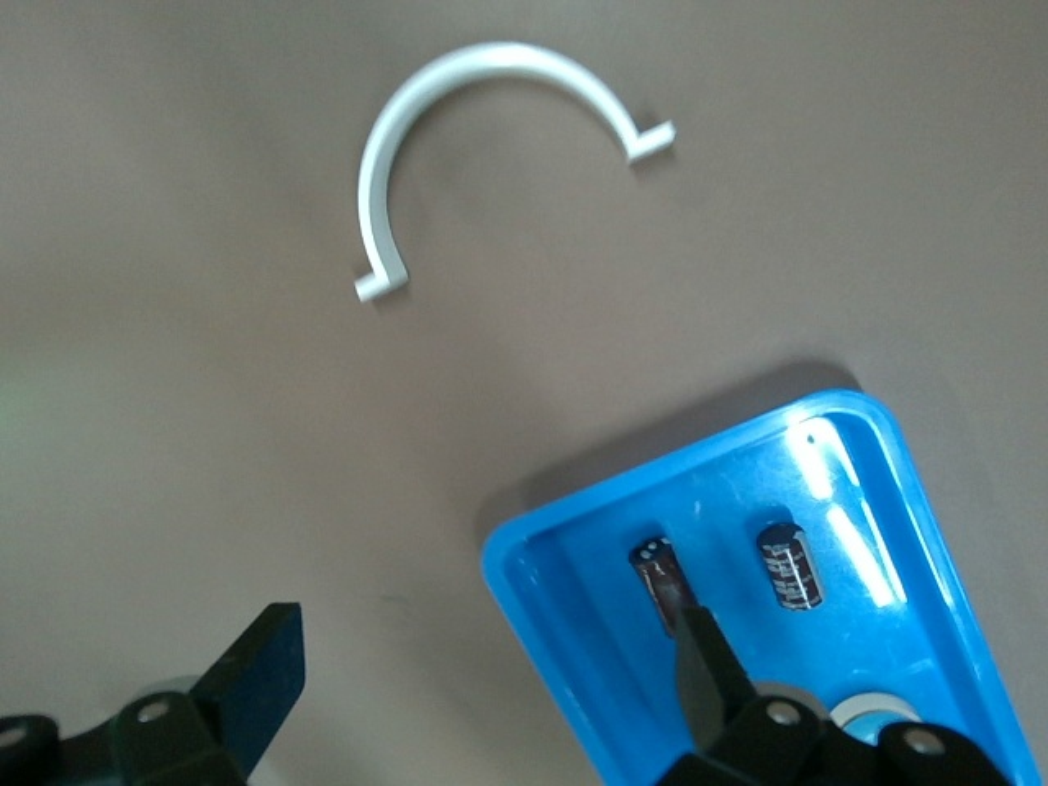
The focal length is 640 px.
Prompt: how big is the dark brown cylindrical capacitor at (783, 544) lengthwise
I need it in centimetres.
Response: It's about 5.4 cm long.

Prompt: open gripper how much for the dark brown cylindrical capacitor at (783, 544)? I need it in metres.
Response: Best guess: 0.026 m.

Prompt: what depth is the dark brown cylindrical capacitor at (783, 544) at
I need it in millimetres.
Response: Roughly 381 mm from the viewpoint.

